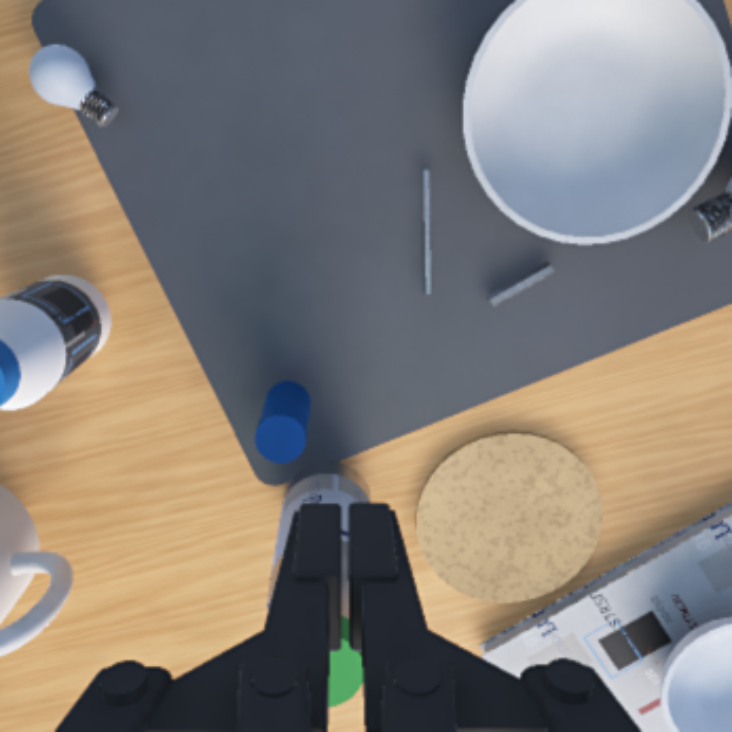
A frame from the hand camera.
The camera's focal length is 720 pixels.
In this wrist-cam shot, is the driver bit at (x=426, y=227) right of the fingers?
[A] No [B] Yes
[B]
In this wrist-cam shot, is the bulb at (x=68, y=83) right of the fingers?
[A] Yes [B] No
[B]
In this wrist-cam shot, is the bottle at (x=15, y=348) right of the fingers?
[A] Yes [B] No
[B]
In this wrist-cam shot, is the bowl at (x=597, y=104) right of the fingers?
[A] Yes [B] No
[A]
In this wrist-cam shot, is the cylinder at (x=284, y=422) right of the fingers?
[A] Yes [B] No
[B]
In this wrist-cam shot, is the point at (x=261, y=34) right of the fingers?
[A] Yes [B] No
[B]
